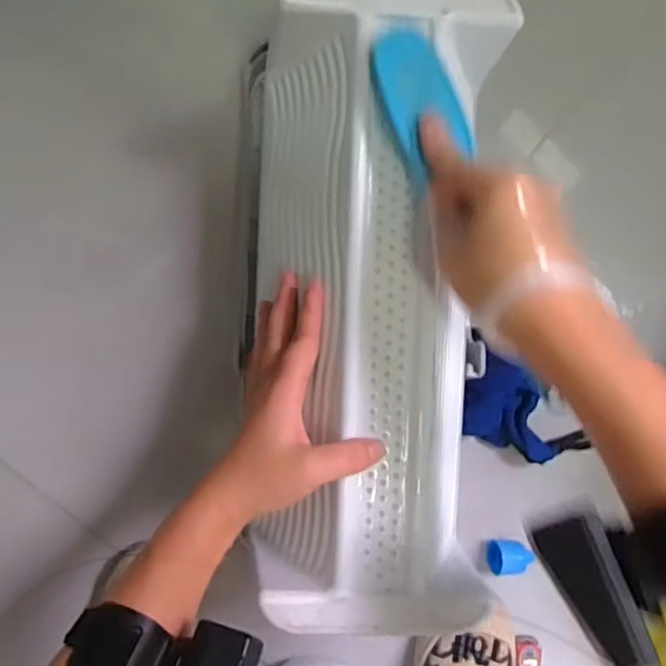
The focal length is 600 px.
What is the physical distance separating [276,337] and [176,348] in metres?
0.184

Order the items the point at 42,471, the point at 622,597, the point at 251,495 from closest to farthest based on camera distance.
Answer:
the point at 622,597, the point at 251,495, the point at 42,471

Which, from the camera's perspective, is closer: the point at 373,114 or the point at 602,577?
the point at 602,577

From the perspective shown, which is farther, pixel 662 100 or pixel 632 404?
pixel 662 100

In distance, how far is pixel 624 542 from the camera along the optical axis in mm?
273

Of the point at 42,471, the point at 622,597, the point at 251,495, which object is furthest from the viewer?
the point at 42,471

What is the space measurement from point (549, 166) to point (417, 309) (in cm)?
34.2

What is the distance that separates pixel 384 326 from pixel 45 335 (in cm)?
32.3

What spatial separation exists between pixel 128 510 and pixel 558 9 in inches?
25.24

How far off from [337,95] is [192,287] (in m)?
0.240

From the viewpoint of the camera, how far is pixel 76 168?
54.9cm

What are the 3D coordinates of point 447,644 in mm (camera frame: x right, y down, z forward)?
(103, 282, 541)

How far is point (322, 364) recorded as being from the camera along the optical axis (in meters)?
0.391

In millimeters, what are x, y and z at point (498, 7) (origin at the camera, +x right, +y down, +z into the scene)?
(101, -201, 386)

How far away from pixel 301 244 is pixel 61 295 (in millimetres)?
252

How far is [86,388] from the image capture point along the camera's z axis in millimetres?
536

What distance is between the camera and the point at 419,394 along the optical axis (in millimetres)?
384

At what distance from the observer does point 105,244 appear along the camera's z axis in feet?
1.811

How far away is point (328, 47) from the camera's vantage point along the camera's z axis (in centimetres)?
39.4

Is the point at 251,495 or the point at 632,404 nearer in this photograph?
the point at 632,404

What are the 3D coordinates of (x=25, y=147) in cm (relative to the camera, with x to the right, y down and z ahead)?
(-27.3, -16.5, 52.8)

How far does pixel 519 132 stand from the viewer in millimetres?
642

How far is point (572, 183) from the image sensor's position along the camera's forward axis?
2.076 ft
